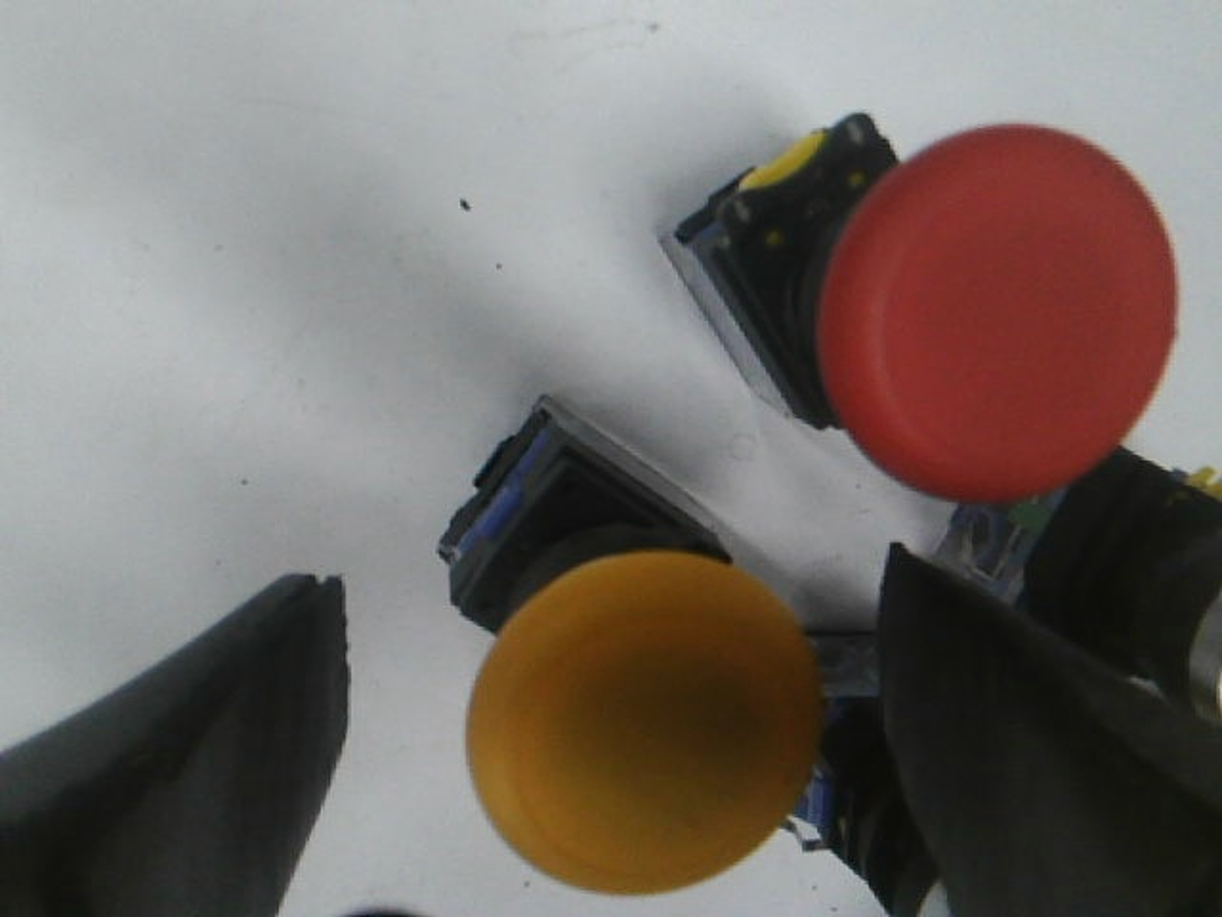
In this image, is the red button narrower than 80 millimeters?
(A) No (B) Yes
B
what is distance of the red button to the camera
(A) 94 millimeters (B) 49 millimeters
A
